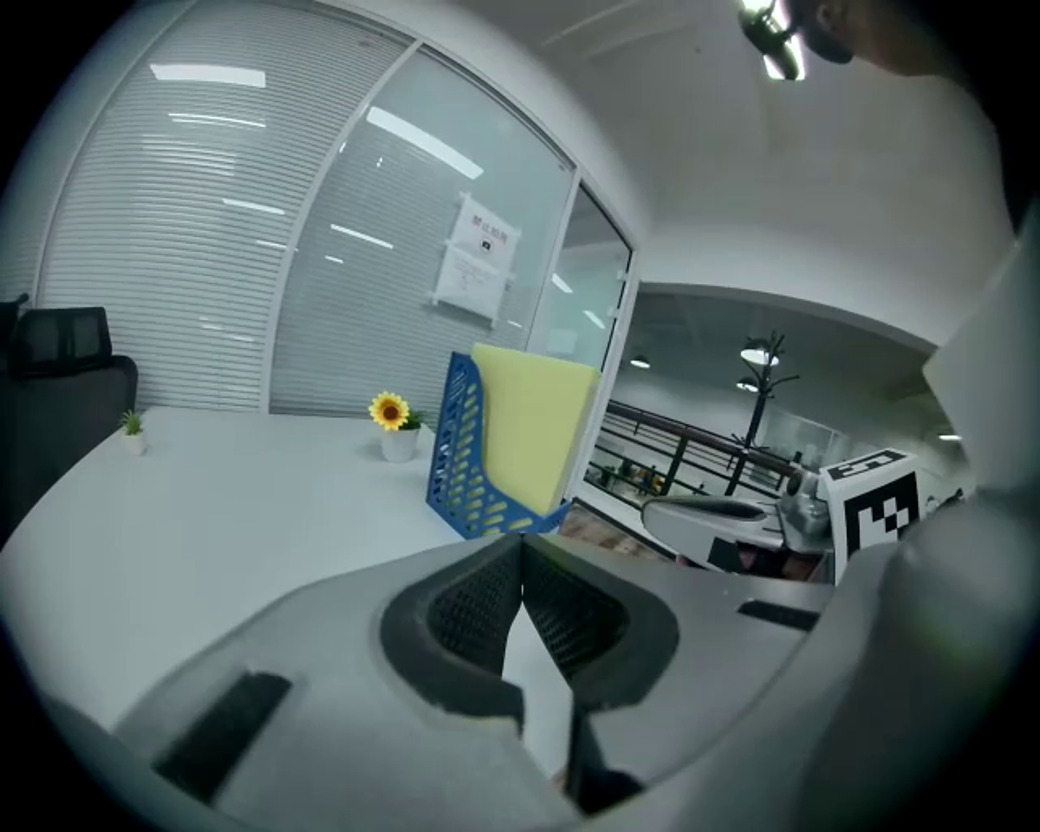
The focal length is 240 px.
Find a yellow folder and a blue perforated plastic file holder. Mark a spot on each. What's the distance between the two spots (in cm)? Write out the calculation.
Yellow folder: at (537, 397), depth ≈ 34.1 cm
Blue perforated plastic file holder: at (460, 493), depth ≈ 41.6 cm
Difference in the image plane ≈ 20.9 cm
Depth difference = 41.6 - 34.1 = 7.5 cm
Total distance = sqrt(difference in the image plane^2 + depth difference^2) = sqrt(20.9^2 + 7.5^2) = 22.2 cm
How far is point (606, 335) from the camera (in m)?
1.924
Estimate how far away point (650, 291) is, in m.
2.034
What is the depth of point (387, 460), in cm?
60.0
